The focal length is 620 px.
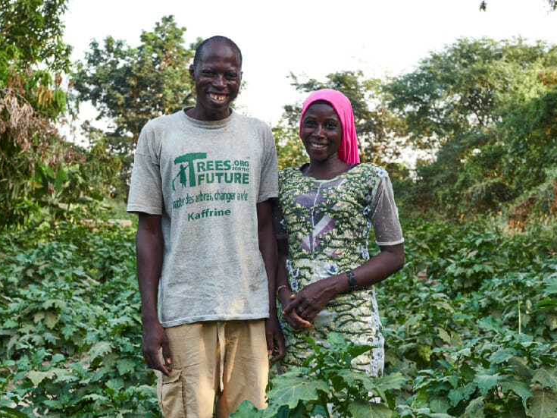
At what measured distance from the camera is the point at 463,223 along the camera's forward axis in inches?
870

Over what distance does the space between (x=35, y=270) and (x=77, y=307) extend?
77.7 inches

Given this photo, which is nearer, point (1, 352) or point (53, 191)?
point (1, 352)

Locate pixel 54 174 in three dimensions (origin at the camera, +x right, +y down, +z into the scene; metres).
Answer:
(-3.74, -0.58, 10.12)

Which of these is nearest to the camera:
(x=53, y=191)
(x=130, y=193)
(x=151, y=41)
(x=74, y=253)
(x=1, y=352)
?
(x=130, y=193)

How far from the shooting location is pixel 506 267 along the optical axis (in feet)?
21.2

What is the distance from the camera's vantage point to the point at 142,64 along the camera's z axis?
29261 millimetres

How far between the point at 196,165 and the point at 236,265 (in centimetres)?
38

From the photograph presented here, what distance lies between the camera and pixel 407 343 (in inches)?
148

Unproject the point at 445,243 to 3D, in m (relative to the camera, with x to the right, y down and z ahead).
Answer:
(2.47, 0.50, 9.34)

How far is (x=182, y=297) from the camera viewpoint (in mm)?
2183

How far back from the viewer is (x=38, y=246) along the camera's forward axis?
26.6 feet

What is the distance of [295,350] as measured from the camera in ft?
7.22

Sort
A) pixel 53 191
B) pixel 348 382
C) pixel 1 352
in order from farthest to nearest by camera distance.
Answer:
1. pixel 53 191
2. pixel 1 352
3. pixel 348 382

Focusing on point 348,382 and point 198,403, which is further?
point 198,403

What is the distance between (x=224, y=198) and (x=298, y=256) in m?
0.34

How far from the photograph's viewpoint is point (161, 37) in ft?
100

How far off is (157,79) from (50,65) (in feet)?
57.1

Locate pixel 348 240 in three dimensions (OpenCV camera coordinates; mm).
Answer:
(248, 113, 2218)

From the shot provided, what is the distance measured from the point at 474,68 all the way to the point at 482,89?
4.37 ft

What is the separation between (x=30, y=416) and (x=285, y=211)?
1.52 meters

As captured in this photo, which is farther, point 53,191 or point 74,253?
point 53,191

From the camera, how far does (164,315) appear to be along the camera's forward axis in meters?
2.20
